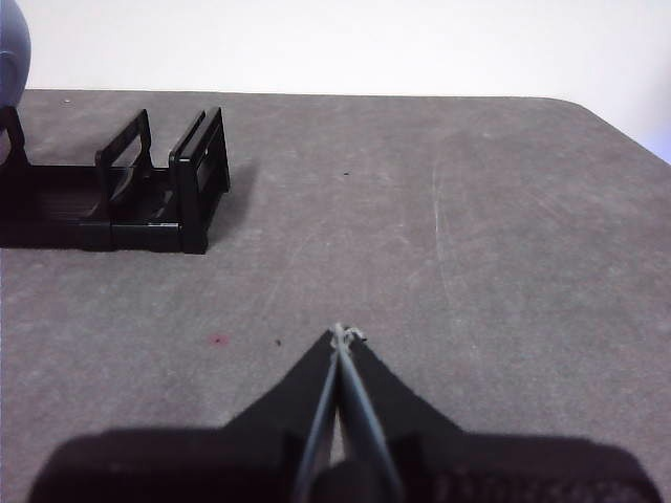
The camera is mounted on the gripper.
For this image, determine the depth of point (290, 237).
Approximately 0.393 metres.
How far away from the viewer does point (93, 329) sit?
Approximately 0.295 metres.
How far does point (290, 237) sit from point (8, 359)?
Approximately 0.205 metres.
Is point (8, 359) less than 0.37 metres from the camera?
Yes.
